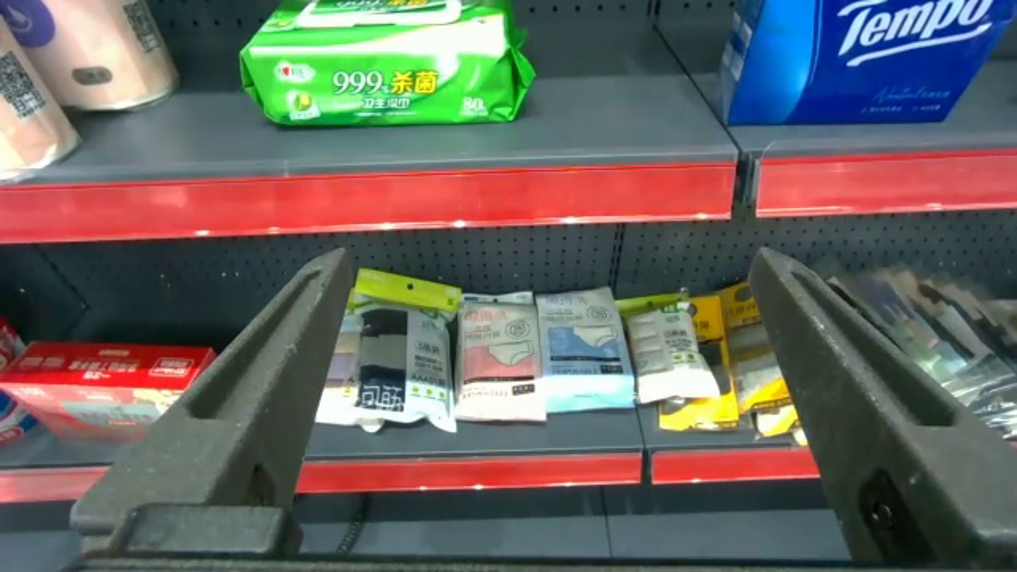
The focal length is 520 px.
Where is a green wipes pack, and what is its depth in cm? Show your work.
Pixel: (386, 67)
Edges: (240, 62), (529, 62)
Apparent span = 529 - 240 = 289 px
Physical span ~ 20.3 cm
Depth = focal length * physical span / apparent span = 520 * 20.3 / 289 = 36.5 cm
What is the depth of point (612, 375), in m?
0.694
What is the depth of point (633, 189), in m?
0.357
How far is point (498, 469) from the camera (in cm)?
66.7
